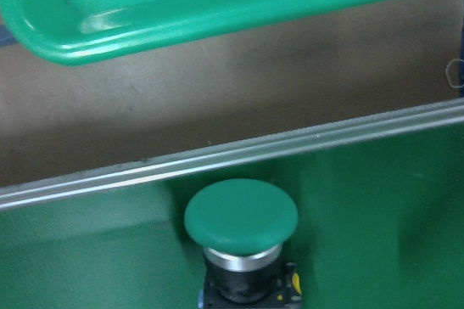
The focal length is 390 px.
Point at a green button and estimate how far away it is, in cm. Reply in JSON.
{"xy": [236, 216], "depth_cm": 14.3}
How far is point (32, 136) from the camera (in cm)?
22.1
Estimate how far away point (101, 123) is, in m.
0.217
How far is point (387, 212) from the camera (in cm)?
15.7
